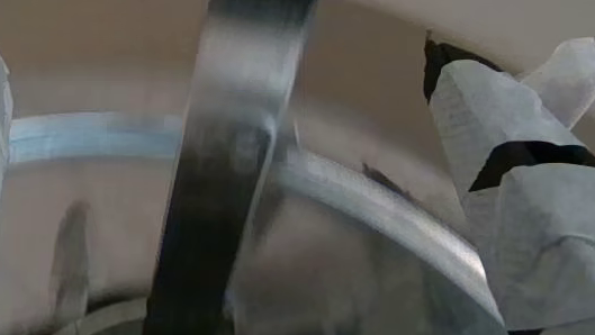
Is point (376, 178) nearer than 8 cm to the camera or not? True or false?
false
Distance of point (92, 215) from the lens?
15.8 cm
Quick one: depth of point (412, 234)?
16.2 cm
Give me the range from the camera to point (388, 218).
16.2 cm
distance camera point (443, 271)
16.3 cm
